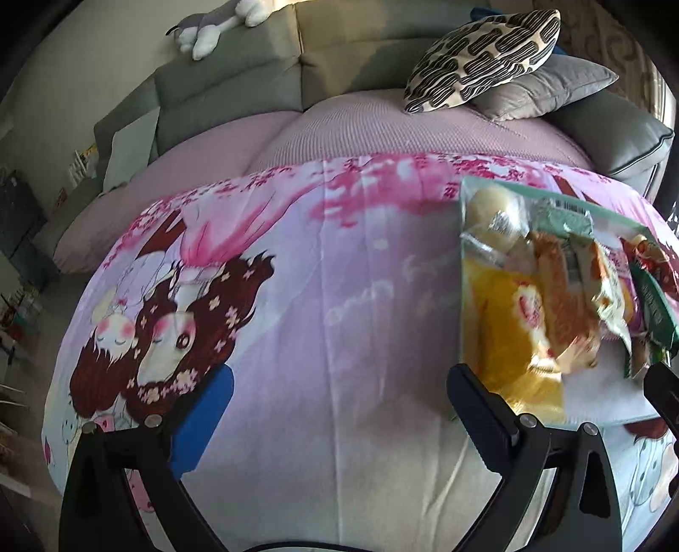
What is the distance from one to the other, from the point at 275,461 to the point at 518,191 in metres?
0.324

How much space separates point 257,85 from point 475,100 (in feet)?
2.573

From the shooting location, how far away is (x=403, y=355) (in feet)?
0.545

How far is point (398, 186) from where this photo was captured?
0.918 ft

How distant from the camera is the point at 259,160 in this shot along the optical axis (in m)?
0.465

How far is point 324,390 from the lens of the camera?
163 mm

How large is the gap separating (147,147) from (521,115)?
4.610 ft

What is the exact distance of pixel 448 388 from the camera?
105mm

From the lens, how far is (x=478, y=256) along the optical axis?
159 mm

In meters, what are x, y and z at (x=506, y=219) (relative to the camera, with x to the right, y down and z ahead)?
(0.121, -0.053, 0.155)

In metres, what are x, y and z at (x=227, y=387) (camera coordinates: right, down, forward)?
(-0.049, 0.042, 0.103)

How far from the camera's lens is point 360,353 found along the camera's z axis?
17.3cm

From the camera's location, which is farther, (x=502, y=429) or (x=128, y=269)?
(x=128, y=269)

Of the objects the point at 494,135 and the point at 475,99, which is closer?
the point at 494,135

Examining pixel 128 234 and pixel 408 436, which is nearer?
pixel 408 436

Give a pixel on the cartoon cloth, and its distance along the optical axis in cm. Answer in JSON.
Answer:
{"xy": [339, 339], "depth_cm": 18.3}

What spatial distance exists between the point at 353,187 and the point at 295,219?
81mm

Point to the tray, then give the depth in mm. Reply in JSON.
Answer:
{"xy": [551, 201], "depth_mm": 166}

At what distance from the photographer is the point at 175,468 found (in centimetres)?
5.2
